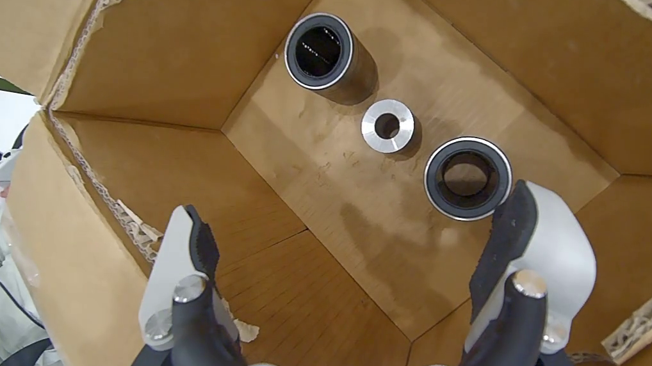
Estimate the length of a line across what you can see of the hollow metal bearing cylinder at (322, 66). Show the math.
True size ≈ 4.9 cm
Edges: (300, 85), (357, 39)
Size in pixels = √((357 − 300)² + (85 − 39)²) = 73 px
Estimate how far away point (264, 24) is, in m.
0.257
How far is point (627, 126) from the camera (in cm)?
15.3
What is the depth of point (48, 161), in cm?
17.5
